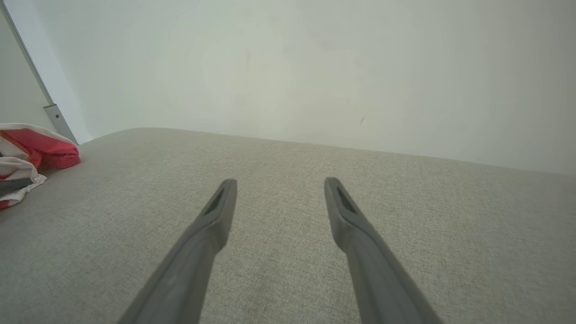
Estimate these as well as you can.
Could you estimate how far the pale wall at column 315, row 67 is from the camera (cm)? 45.7 centimeters
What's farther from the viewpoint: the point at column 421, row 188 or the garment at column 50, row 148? the garment at column 50, row 148
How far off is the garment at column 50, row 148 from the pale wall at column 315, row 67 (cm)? 47.7 centimeters
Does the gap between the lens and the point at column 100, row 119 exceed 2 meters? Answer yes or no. no
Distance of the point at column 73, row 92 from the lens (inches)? 34.0 inches
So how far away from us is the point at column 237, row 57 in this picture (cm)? 51.5 centimeters
